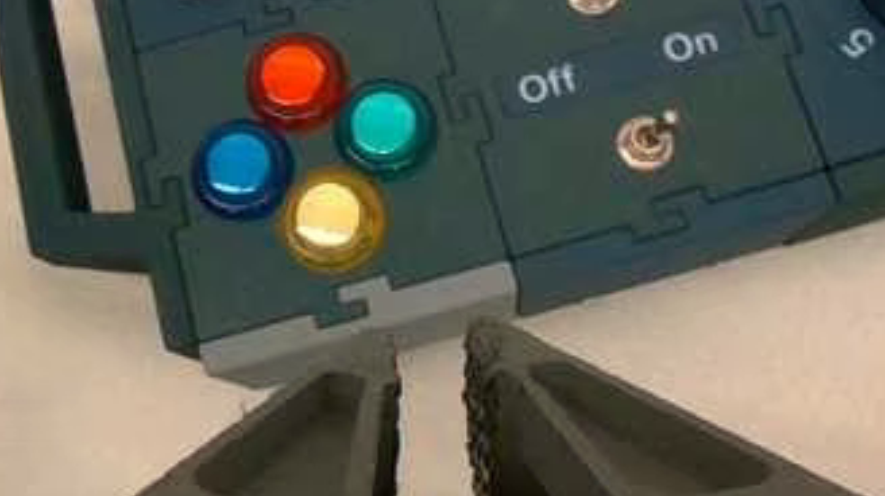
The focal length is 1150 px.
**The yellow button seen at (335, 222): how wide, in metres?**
0.031 metres wide.

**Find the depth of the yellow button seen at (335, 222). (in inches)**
It's roughly 13.7 inches from the lens.

